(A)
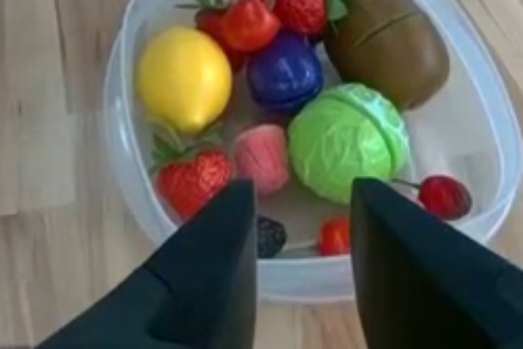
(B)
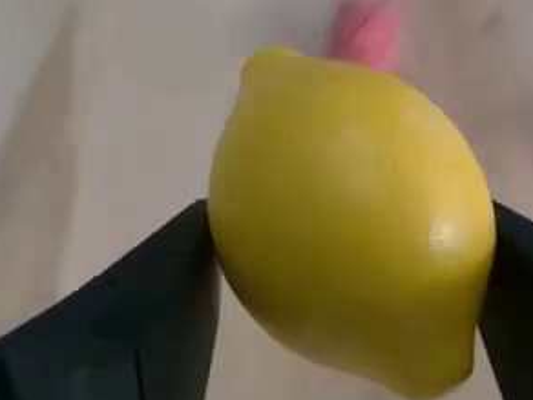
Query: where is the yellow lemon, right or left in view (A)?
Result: left
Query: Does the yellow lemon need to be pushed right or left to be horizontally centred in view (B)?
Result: left
